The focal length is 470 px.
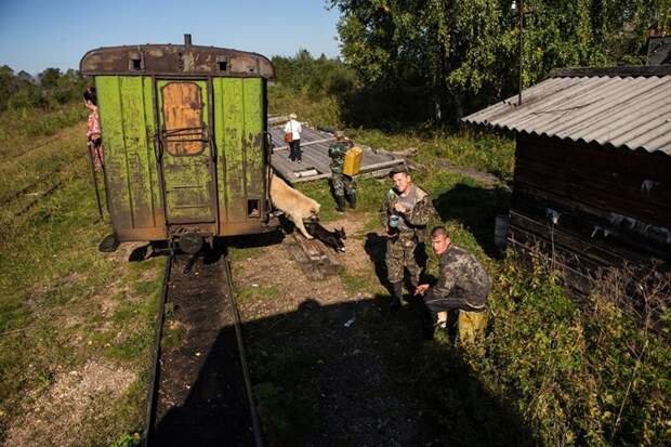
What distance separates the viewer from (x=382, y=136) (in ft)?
67.6

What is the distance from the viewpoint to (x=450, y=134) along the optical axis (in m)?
19.2

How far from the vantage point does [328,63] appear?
3788 centimetres

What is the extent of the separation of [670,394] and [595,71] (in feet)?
17.8

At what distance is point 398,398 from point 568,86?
19.7 ft

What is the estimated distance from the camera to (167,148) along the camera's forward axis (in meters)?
7.41

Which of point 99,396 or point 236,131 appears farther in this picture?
point 236,131

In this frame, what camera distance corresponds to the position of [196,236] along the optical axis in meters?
7.82

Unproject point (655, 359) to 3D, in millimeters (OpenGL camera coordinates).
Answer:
(3491, -1488, -5148)

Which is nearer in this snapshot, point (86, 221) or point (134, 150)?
point (134, 150)

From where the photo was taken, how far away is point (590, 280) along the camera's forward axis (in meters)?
6.56

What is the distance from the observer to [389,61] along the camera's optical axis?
60.5 ft

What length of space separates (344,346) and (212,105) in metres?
4.15

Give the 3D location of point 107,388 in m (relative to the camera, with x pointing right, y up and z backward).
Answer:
(-2.69, -1.95, -5.58)

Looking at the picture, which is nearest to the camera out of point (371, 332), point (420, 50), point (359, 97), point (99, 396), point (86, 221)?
point (99, 396)

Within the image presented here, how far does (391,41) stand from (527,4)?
205 inches

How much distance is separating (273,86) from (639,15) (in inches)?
1049

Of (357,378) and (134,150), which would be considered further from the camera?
(134,150)

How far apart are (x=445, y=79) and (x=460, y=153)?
2.70 m

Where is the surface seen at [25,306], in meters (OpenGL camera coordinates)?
(-4.98, -1.34, -7.58)

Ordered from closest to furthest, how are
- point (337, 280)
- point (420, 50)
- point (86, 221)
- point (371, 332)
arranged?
point (371, 332) < point (337, 280) < point (86, 221) < point (420, 50)

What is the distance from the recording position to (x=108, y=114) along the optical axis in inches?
275

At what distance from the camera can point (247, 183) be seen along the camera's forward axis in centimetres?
796
